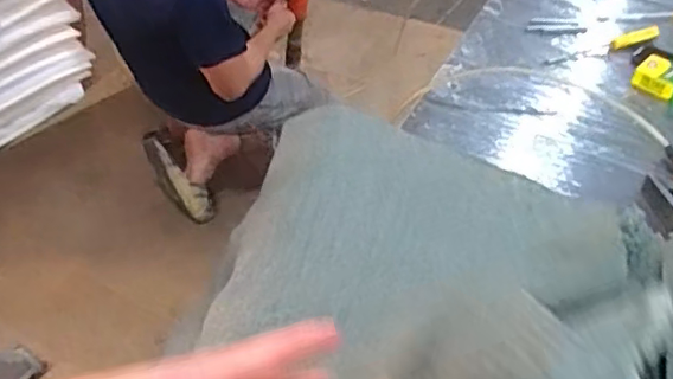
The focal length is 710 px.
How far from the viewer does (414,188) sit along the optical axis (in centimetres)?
78.5

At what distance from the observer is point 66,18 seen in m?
2.096

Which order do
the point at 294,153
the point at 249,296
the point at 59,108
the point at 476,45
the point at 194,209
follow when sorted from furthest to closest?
the point at 59,108 > the point at 194,209 > the point at 476,45 > the point at 294,153 > the point at 249,296

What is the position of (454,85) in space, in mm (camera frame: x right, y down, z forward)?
(220, -194, 1323)

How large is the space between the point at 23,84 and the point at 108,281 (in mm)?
787

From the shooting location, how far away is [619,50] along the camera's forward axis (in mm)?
1491

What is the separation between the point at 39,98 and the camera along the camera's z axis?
204.8cm

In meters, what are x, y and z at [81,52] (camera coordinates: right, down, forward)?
(-0.794, -0.426, 2.175)

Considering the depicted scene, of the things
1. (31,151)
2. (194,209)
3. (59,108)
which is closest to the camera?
(194,209)

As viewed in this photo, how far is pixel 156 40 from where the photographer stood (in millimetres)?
1421

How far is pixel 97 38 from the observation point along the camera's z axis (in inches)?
87.19

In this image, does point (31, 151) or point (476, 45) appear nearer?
point (476, 45)

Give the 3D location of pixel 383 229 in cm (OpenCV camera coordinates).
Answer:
(4.6, 3.8, 69.8)

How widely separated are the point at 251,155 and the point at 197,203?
16.8 cm

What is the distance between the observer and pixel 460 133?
122.7 centimetres

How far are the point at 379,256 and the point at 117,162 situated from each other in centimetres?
121.6

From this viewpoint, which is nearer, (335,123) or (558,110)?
(335,123)

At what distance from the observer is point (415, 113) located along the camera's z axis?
1.259 m

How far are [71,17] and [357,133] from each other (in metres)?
1.581

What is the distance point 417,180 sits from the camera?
80.0 centimetres

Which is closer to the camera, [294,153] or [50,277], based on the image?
[294,153]

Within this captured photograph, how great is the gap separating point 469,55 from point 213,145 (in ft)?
1.995

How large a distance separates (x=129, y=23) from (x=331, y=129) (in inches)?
30.07
